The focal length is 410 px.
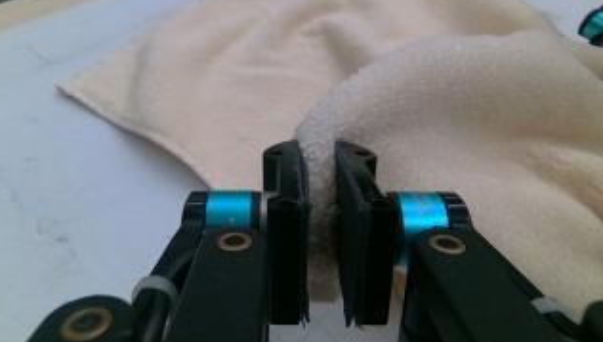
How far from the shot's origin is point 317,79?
327mm

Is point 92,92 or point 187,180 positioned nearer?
point 187,180

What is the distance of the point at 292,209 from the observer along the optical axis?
8.1 centimetres

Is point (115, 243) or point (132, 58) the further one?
point (132, 58)

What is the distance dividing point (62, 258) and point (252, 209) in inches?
6.75

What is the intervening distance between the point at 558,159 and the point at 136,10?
342 mm

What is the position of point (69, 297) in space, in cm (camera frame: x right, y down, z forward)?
(-11.4, 6.2, 19.6)

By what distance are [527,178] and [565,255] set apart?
35mm

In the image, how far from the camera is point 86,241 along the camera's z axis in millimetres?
215

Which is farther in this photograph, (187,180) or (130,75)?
(130,75)

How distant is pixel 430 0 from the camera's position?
400mm

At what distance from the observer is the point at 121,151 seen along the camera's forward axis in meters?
0.256

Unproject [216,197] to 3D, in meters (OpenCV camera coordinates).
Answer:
(-0.018, 0.006, 0.087)

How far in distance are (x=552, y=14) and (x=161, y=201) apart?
0.429 metres

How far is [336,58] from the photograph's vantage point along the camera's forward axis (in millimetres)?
347

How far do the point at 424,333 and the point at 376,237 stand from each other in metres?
0.018

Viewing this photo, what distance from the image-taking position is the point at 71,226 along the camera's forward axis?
0.219m

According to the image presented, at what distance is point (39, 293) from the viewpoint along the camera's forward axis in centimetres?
19.5

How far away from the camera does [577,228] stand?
0.175 metres

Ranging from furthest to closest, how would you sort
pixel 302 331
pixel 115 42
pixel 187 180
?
1. pixel 115 42
2. pixel 187 180
3. pixel 302 331

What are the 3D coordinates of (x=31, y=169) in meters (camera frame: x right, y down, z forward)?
(-0.164, -0.001, 0.238)

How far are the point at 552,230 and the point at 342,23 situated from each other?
256 millimetres

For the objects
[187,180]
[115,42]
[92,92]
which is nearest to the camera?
[187,180]
